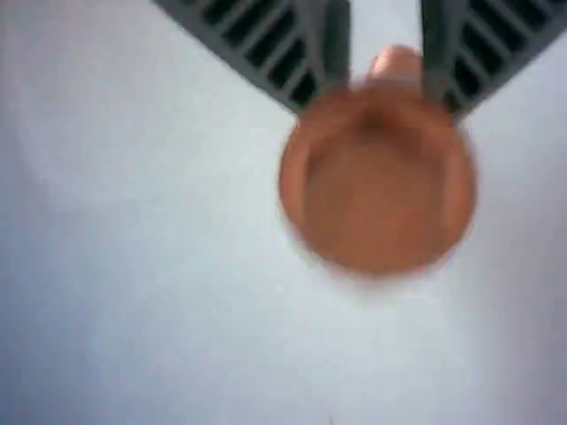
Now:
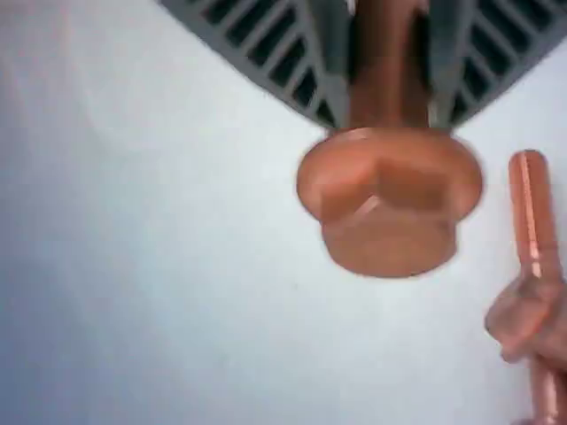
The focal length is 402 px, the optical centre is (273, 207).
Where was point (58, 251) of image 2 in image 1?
out of view
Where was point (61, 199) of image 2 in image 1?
out of view
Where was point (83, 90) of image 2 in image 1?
out of view
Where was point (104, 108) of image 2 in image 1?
out of view
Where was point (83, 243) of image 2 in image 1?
out of view
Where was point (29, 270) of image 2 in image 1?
out of view
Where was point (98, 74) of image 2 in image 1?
out of view
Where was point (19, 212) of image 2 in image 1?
out of view
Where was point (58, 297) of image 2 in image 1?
out of view
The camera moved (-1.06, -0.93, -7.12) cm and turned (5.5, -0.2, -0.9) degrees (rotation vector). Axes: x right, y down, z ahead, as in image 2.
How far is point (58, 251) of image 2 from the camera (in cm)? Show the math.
Match in image 1: out of view, so can't triangulate
Estimated depth ~ 23.2 cm
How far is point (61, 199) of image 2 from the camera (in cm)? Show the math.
Match in image 1: out of view, so can't triangulate
Estimated depth ~ 21.8 cm
